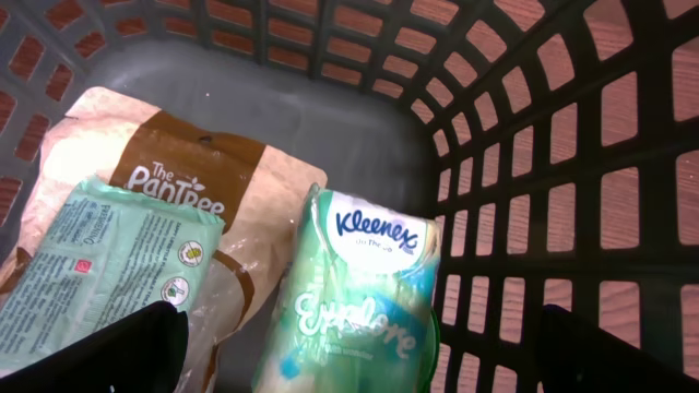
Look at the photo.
end-effector offset to the tan snack bag seen at 117,141 - left: 0.129 m, up: 0.014 m and forward: 0.119 m
L/R offset from the gripper to the basket seen at 460,104 - right: 0.064 m
gripper-frame in-plane end effector move to the teal pack seen at 345,344 - left: 0.001 m and down: 0.020 m
the pale green packet seen at 127,249 left-right relation to gripper - left
TCP approach offset of the basket seen at 460,104 - 0.139 m
Camera frame vertical offset sign from the gripper axis for the basket seen at 460,104 - up
approach-axis distance from fingertips to the teal pack seen at 345,344 - 0.011 m
